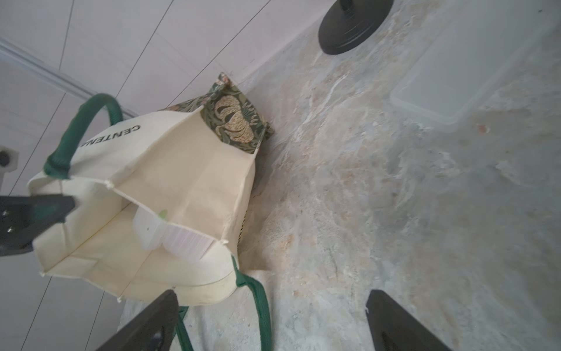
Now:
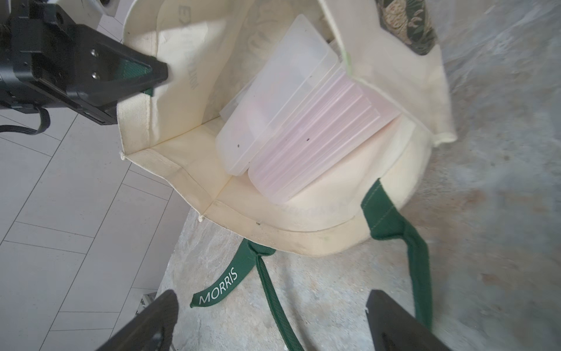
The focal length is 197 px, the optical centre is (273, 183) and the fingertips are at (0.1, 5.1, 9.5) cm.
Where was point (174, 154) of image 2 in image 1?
[91, 252]
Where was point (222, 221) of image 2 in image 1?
[139, 295]
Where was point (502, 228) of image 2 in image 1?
[300, 258]
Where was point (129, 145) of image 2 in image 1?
[47, 263]
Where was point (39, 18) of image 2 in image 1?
out of view
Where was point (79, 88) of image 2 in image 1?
out of view
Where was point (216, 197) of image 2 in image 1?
[135, 275]
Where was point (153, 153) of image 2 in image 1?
[71, 259]
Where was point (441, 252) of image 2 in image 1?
[278, 280]
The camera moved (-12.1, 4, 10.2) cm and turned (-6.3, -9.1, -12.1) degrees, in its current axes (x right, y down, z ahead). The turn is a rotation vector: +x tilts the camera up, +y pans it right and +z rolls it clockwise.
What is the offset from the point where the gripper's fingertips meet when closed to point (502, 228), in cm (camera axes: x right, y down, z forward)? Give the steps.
In image 1: (300, 258)
Lens distortion: small
With the camera's turn undone = (300, 258) rotated by (6.3, 9.1, 12.1) degrees = (317, 243)
Parallax in x = 317 - 502 = -185 px
Pixels from centre = 317 - 273 = 44 px
Depth = (focal length · move right - pixels from centre · move ahead) / parallax = (197 · (-12.1) - 44 · 10.2) / (-185) = (-2383.7 - 448.8) / (-185) = -2832.5 / (-185) = 15.3 cm
Right of the camera ≈ 17.9 cm
Down from the camera ≈ 3.3 cm
Offset = (right, down, depth) - fingertips = (17.9, 3.3, 15.3) - (0.1, 5.1, 9.5) = (17.8, -1.8, 5.8) cm
Would closing now pinch that exact spot? no
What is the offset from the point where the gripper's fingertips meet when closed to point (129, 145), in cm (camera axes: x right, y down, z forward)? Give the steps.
In image 1: (47, 263)
Lens distortion: small, but non-square pixels can throw off triangulation
Estimated depth ≈ 22.8 cm
Right of the camera ≈ -16.7 cm
Down from the camera ≈ -4.1 cm
Offset = (right, down, depth) - fingertips = (-16.7, -4.1, 22.8) - (0.1, 5.1, 9.5) = (-16.8, -9.2, 13.3) cm
Would closing now pinch that exact spot? no
